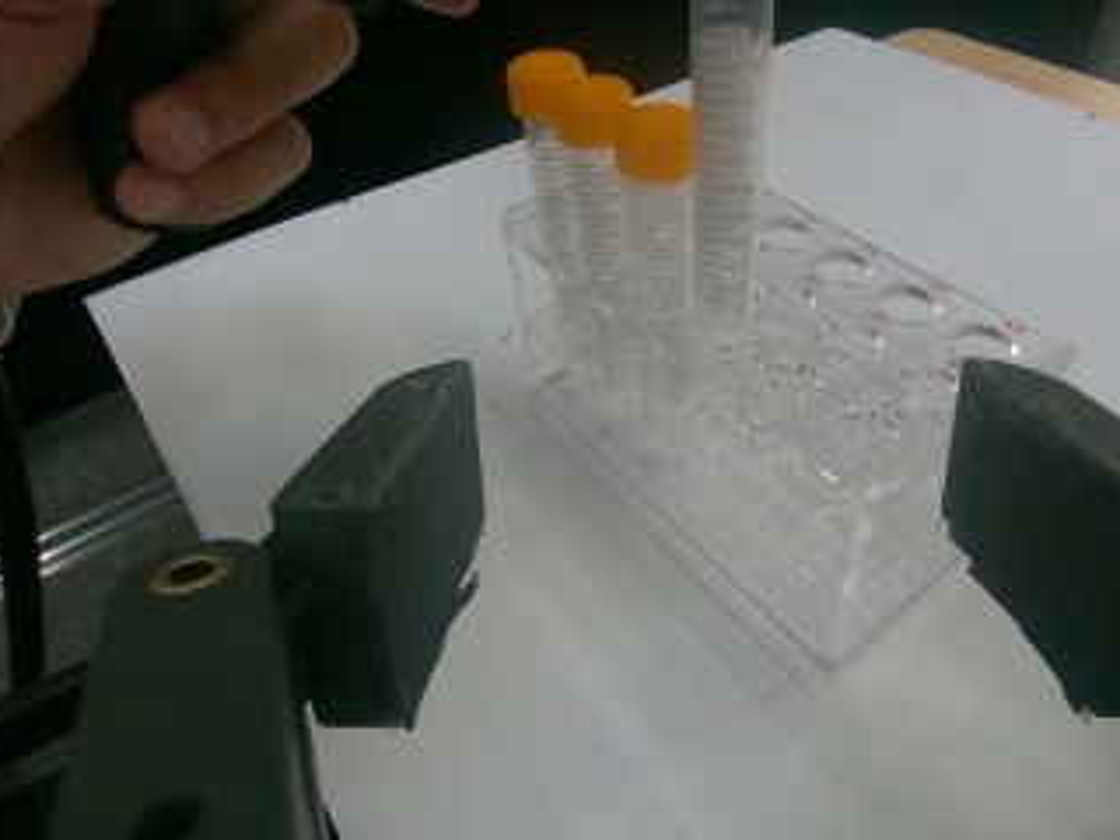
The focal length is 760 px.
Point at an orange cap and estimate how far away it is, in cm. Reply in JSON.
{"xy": [593, 99], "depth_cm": 18.7}
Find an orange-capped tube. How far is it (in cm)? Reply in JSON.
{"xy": [652, 134], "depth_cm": 17.3}
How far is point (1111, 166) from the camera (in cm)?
39.7
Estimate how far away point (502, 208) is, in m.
0.389
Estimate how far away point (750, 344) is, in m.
0.200
